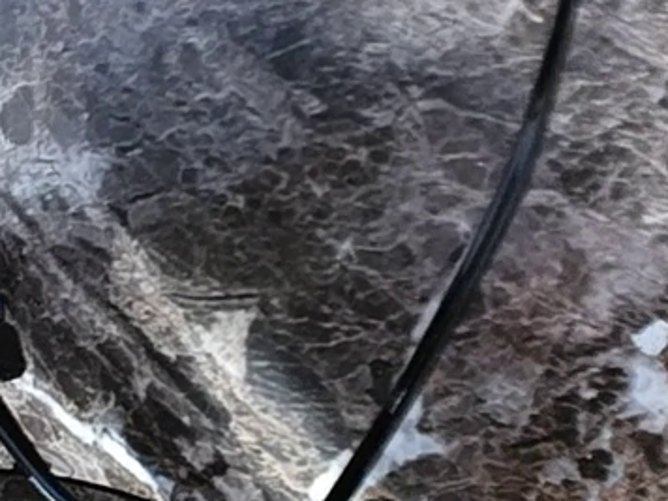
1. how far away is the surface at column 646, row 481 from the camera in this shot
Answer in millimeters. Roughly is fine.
Approx. 92 mm.
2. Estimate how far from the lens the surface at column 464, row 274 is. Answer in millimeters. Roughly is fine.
Approx. 103 mm.
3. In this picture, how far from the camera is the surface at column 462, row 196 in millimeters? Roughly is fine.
Approx. 101 mm.
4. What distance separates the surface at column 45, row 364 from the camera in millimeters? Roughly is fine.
Approx. 157 mm.
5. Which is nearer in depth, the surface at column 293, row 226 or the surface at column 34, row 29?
The surface at column 293, row 226.
